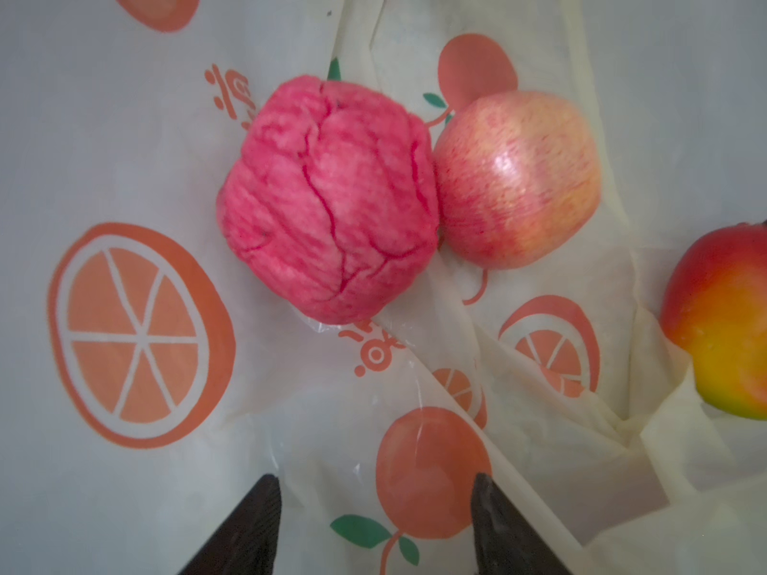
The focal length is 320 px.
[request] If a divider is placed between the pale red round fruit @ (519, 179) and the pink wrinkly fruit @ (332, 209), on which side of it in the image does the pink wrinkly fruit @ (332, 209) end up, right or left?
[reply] left
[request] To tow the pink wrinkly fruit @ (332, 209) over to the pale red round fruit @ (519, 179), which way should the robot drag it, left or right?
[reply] right
